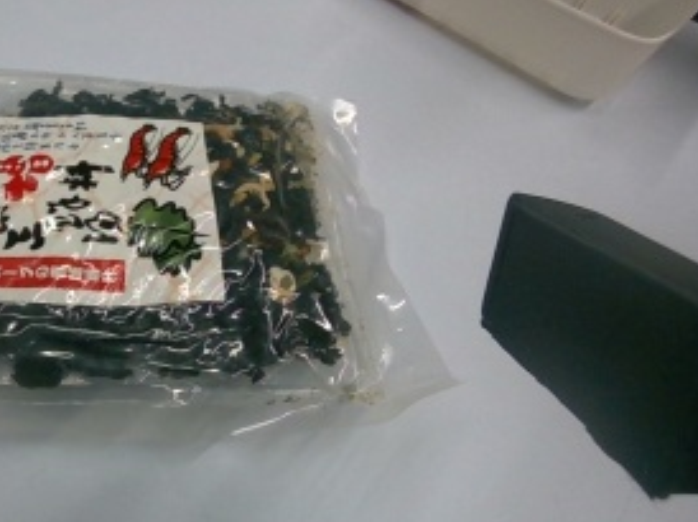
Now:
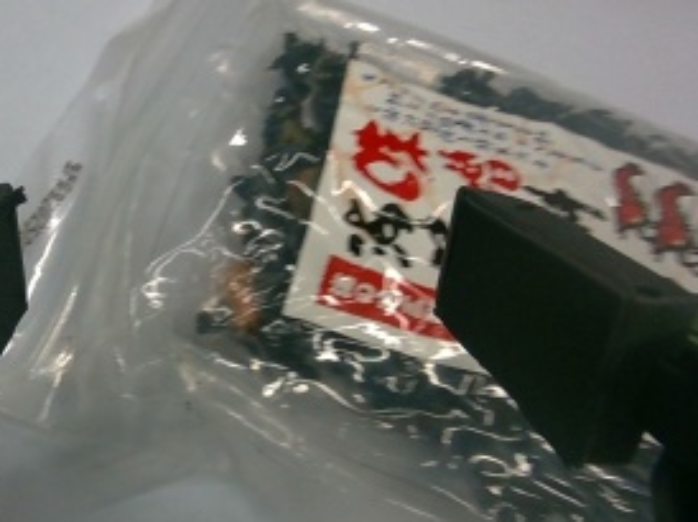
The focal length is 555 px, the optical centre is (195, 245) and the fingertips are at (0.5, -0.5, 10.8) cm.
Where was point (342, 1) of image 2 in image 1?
out of view
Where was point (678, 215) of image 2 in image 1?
[173, 151]
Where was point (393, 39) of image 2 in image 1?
out of view
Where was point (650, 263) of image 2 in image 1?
[139, 193]
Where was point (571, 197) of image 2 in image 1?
[91, 163]
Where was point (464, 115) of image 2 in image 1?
[23, 128]
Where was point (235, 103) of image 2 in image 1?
out of view
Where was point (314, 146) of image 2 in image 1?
out of view
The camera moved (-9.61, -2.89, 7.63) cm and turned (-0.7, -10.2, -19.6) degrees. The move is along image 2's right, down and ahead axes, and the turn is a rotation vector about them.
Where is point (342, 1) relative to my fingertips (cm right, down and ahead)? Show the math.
Match in image 1: out of view, so can't triangulate
Depth ≈ 20.9 cm
Right of the camera = (x - centre x) · depth / focal length = (342 - 195) · 20.9 / 555 = 5.5 cm
Down from the camera = (y - centre y) · depth / focal length = (1 - 245) · 20.9 / 555 = -9.2 cm
From the fingertips = (right, down, depth) - fingertips = (5.5, -9.2, 20.9) - (0.5, -0.5, 10.8) = (5.0, -8.7, 10.1) cm
Between the fingers? no
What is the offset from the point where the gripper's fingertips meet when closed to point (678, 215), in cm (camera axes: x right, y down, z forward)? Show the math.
Match in image 1: (173, 151)
Lens distortion: small
Without the rotation = (173, 151) rotated by (0.7, 10.2, 19.6) degrees = (305, 158)
Shift in x = 305 - 678 = -373 px
Pixels from centre = 305 - 195 = 110 px
Depth = (focal length · move right - pixels from centre · move ahead) / shift = (555 · (-9.61) - 110 · 7.63) / (-373) = (-5333.55 - 839.3) / (-373) = -6172.85 / (-373) = 16.5 cm
Right of the camera = (x - centre x) · depth / focal length = (678 - 195) · 16.5 / 555 = 14.4 cm
Down from the camera = (y - centre y) · depth / focal length = (215 - 245) · 16.5 / 555 = -0.9 cm
From the fingertips = (right, down, depth) - fingertips = (14.4, -0.9, 16.5) - (0.5, -0.5, 10.8) = (13.9, -0.4, 5.7) cm
Between the fingers? no
